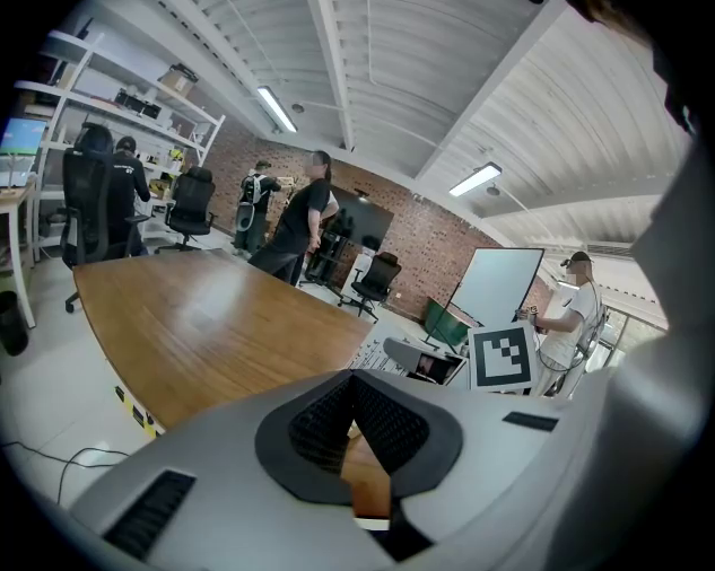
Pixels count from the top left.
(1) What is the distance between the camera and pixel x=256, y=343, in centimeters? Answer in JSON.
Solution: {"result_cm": 33.0}
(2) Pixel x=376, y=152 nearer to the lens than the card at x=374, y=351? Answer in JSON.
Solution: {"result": false}
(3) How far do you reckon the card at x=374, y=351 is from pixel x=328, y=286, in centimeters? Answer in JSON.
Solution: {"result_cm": 282.9}
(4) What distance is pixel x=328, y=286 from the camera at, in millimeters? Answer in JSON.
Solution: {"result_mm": 3041}
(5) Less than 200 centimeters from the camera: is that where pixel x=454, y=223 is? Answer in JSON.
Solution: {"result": false}
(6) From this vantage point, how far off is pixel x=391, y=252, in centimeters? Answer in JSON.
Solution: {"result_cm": 347.1}
